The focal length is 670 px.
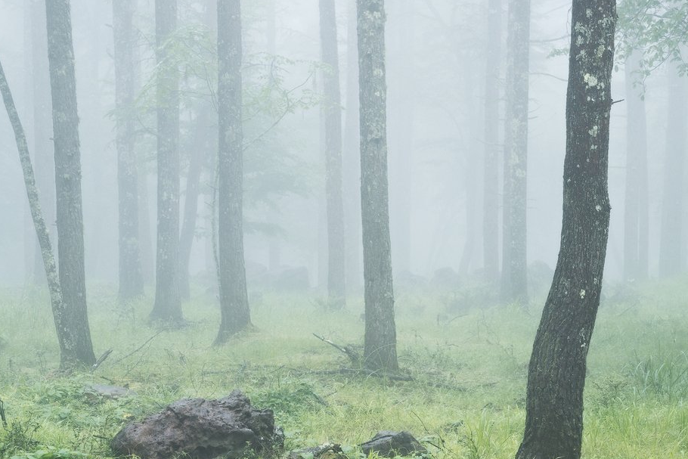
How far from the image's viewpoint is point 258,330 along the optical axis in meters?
13.8

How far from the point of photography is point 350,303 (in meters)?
20.9

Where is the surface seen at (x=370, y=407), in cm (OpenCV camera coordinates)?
(32, 210, 778)

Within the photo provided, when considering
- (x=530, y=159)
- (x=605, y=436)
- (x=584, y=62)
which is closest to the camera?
(x=584, y=62)

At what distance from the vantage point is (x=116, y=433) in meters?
6.44

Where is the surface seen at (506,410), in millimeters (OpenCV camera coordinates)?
(1963, 2198, 7981)

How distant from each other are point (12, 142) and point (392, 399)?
38690mm

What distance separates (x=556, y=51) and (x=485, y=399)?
27.1 ft

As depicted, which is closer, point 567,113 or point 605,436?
point 567,113

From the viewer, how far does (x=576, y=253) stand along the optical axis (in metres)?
5.11

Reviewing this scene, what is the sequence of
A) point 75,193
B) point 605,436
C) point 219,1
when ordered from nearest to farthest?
point 605,436 < point 75,193 < point 219,1

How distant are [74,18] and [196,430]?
39193mm

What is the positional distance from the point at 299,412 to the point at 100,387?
2754mm

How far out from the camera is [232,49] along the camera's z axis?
14331 millimetres

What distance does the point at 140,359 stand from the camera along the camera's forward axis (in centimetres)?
1160

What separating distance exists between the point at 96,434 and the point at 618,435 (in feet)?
16.3

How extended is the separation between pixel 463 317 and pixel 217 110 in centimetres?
816

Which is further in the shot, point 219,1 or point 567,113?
point 219,1

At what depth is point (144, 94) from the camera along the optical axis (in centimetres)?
1697

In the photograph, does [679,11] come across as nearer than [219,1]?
Yes

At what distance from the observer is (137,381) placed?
32.8 ft

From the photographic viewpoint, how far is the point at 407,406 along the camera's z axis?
27.3 feet

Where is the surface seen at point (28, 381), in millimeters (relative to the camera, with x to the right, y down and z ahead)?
(-4464, 2155, 9519)
